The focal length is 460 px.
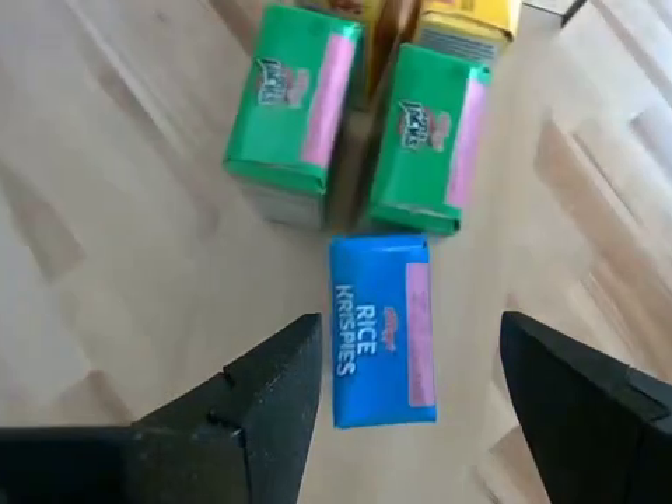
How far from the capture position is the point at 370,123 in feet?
1.022

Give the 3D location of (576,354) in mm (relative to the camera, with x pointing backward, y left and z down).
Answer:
(-78, -43, 19)

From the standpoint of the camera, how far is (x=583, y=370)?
0.231 feet

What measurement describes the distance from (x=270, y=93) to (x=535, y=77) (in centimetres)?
22.1

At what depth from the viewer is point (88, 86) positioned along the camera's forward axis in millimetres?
353

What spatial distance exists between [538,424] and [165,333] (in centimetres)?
29.8

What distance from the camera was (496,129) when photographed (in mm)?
306

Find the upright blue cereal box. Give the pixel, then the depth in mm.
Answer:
[382, 332], 169 mm

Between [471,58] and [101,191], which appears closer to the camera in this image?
[471,58]

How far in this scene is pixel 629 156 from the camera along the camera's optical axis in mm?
353

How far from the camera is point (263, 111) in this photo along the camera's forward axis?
18.0 cm

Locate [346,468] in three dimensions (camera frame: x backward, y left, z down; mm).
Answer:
(-282, -7, 135)

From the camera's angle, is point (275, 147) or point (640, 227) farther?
point (640, 227)

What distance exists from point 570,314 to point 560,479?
30.0cm

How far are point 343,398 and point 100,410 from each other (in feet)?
0.780

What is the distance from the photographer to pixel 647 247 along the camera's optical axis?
0.345m

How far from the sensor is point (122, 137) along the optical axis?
349 millimetres

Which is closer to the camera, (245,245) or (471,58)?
(471,58)
